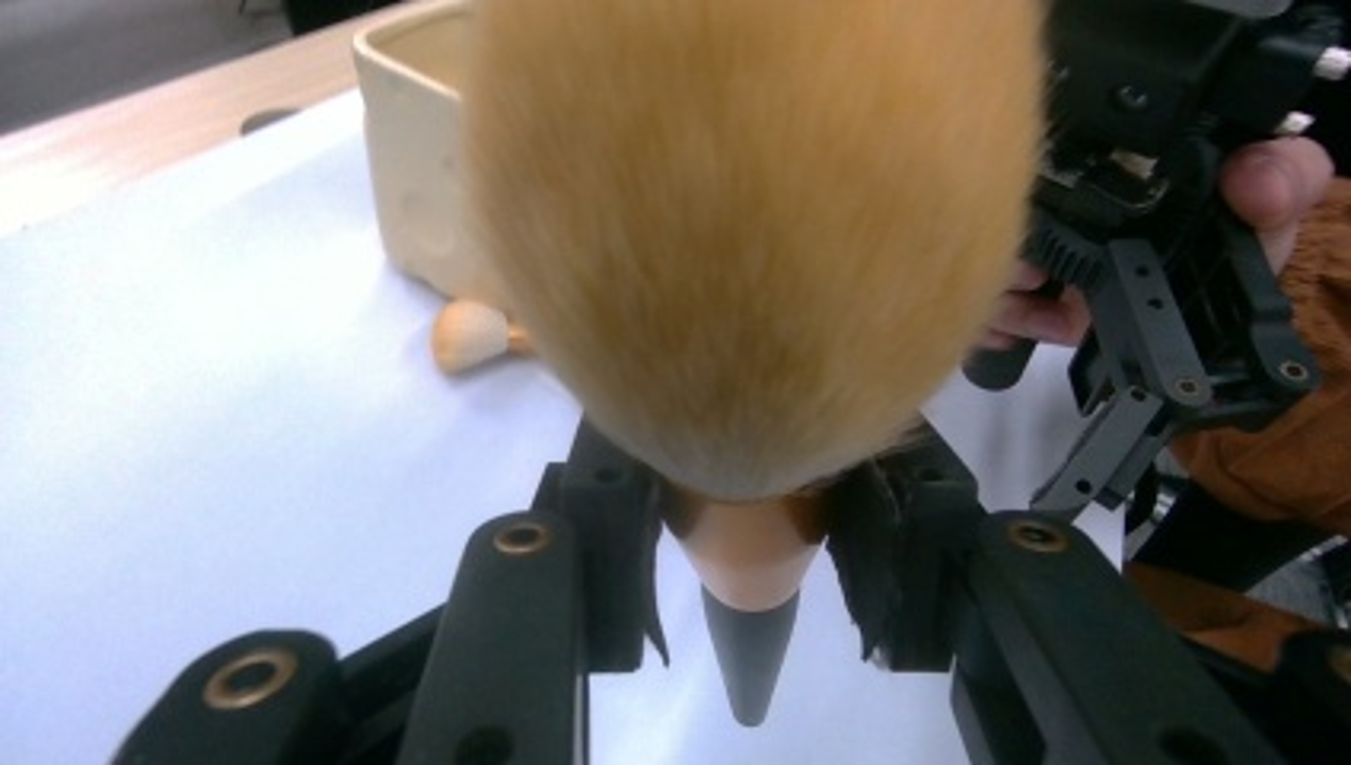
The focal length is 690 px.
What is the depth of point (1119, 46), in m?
0.143
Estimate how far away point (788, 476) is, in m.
0.066
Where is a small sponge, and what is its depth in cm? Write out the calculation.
Location: (473, 336)
Edges: (466, 300), (485, 361)
Size in pixels = sqrt((485 - 466)**2 + (361 - 300)**2) = 64 px
True size ~ 2.7 cm
Distance = focal length * true size / size in pixels = 690 * 2.7 / 64 = 29.1 cm
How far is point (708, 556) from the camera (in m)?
0.095
